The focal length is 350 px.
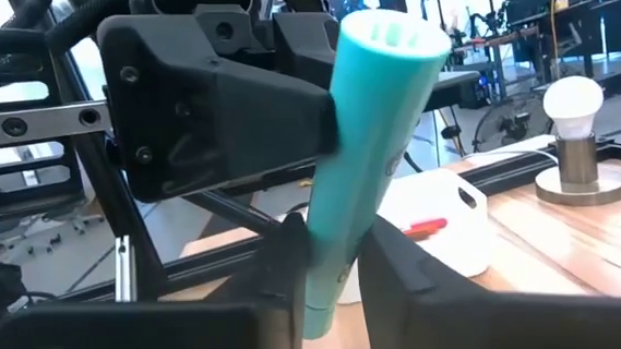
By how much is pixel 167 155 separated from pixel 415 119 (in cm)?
7.9

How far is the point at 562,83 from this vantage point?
17.93 inches

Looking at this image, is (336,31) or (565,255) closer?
(336,31)

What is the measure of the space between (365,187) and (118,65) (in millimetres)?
80

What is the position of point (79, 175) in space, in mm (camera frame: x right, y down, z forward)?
(-84, 0, 124)

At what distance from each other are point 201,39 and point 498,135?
9.318 ft

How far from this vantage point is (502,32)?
417.0cm

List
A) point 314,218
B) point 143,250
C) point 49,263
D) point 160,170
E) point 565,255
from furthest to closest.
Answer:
point 49,263
point 143,250
point 565,255
point 160,170
point 314,218

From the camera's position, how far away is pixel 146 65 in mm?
103

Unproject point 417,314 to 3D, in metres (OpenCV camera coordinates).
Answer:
(0.018, 0.024, 0.062)

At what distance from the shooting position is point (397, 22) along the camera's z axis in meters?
0.066

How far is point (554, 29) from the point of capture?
3.792 meters

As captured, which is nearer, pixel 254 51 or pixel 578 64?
pixel 254 51

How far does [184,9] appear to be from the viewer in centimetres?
14.4

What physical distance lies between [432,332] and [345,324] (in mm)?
333

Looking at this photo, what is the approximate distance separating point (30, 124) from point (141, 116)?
0.123ft

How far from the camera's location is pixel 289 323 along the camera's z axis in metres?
0.062

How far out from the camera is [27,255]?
366.1 cm

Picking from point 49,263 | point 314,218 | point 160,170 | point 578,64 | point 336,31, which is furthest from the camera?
point 578,64

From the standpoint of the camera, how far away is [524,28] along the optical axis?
398.9cm

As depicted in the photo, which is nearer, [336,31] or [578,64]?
[336,31]

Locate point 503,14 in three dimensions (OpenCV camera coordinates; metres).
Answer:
(2.228, -1.848, 4.129)

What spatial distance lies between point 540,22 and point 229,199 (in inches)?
178.10
